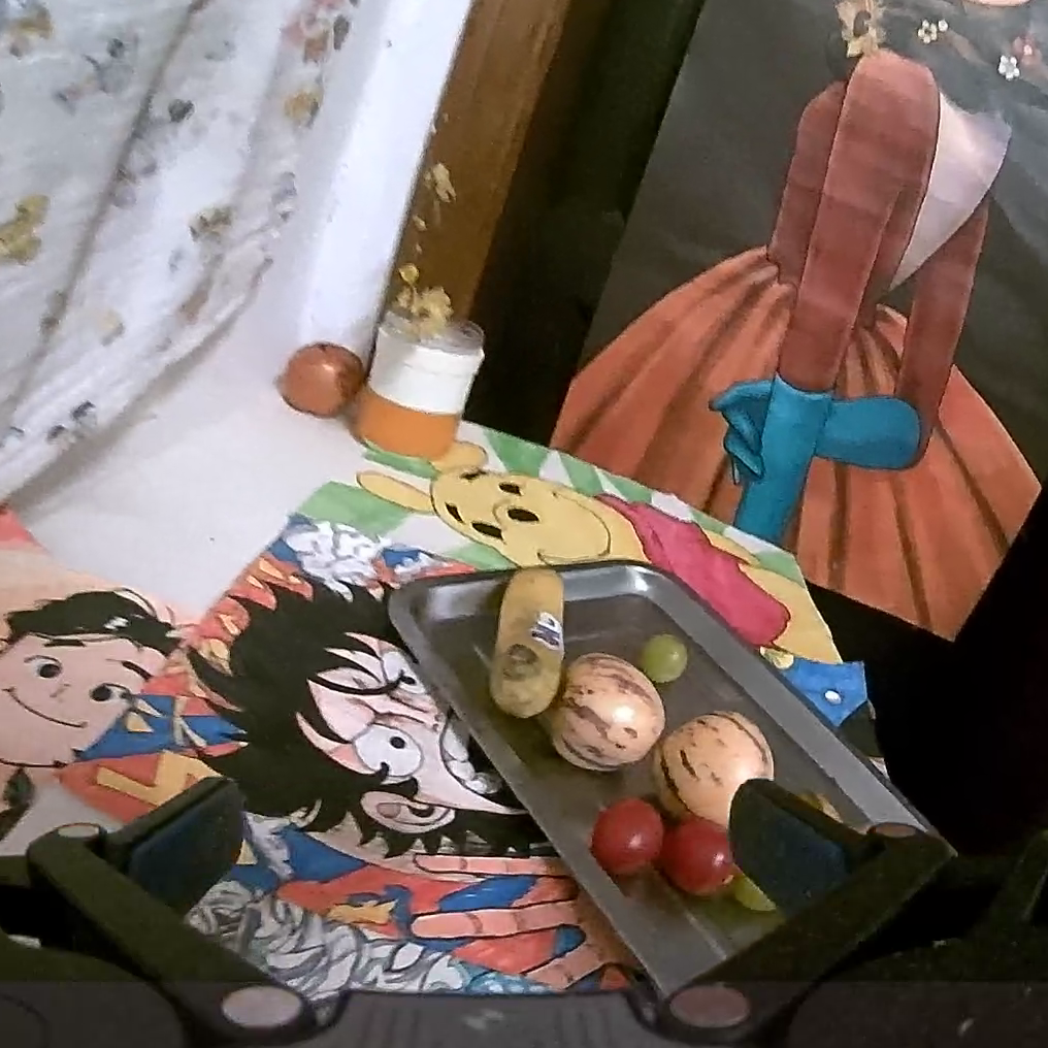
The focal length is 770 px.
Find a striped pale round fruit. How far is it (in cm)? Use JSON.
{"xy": [608, 715], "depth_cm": 30.3}
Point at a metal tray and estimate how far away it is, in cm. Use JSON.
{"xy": [619, 603], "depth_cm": 45.4}
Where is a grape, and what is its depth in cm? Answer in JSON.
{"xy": [624, 846], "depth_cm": 27.1}
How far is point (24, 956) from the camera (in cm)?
5.9
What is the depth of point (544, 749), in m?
0.331
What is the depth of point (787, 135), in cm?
64.5
